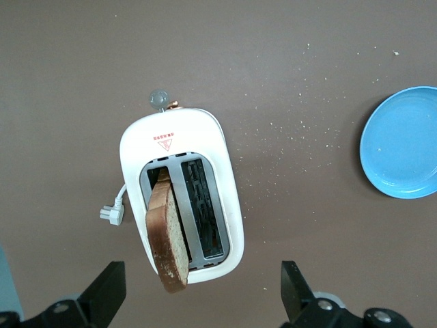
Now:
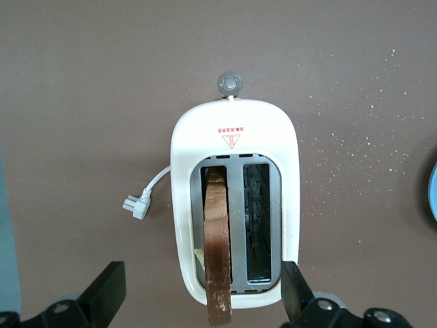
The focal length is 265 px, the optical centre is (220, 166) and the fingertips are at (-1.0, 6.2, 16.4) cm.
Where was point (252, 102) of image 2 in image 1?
[179, 110]
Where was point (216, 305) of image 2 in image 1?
[164, 273]
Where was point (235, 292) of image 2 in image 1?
[195, 268]
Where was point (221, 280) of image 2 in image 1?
[164, 253]
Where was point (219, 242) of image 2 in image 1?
[158, 224]
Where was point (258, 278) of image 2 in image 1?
[214, 254]
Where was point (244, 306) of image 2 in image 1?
[205, 279]
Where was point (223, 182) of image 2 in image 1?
[169, 179]
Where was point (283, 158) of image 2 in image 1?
[211, 152]
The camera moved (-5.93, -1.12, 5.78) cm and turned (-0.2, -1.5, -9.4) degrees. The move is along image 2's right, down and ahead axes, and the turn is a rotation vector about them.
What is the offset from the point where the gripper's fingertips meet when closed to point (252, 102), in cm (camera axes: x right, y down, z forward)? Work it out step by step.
Same point in image 1: (179, 110)
Lens distortion: small
Without the rotation = (179, 110) rotated by (0.2, 1.5, 9.4) degrees = (196, 104)
Disparity in x = 196 − 252 = -56 px
Pixels from centre = 196 − 220 = -24 px
Depth = (focal length × move right − pixels from centre × move ahead) / disparity = (265 × (-5.93) − (-24) × 5.78) / (-56) = (-1571.45 − (-138.72)) / (-56) = -1432.73 / (-56) = 25.6 cm
Right of the camera = (x − centre x) × depth / focal length = (252 − 220) × 25.6 / 265 = 3.1 cm
Down from the camera = (y − centre y) × depth / focal length = (102 − 166) × 25.6 / 265 = -6.2 cm
From the fingertips = (right, down, depth) − fingertips = (3.1, -6.2, 25.6) − (-1.0, 6.2, 16.4) = (4.1, -12.4, 9.2) cm
Between the fingers? no
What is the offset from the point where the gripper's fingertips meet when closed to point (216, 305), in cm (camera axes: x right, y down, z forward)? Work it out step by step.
Same point in image 1: (164, 273)
Lens distortion: small
Without the rotation = (164, 273) rotated by (0.2, 1.5, 9.4) degrees = (155, 261)
Disparity in x = 155 − 216 = -61 px
Pixels from centre = 155 − 220 = -65 px
Depth = (focal length × move right − pixels from centre × move ahead) / disparity = (265 × (-5.93) − (-65) × 5.78) / (-61) = (-1571.45 − (-375.7)) / (-61) = -1195.75 / (-61) = 19.6 cm
Right of the camera = (x − centre x) × depth / focal length = (216 − 220) × 19.6 / 265 = -0.3 cm
Down from the camera = (y − centre y) × depth / focal length = (305 − 166) × 19.6 / 265 = 10.3 cm
From the fingertips = (right, down, depth) − fingertips = (-0.3, 10.3, 19.6) − (-1.0, 6.2, 16.4) = (0.7, 4.1, 3.2) cm
Between the fingers? no
